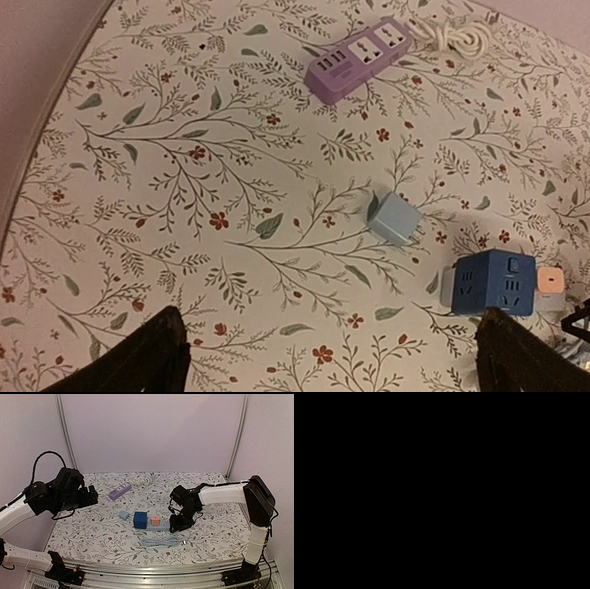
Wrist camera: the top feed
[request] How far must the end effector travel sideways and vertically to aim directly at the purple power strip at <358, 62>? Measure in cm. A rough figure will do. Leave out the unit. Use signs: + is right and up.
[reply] [3, 1]
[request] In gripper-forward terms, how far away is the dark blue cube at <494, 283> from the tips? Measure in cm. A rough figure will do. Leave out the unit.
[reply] 14
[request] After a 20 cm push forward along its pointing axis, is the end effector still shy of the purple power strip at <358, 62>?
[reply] Yes
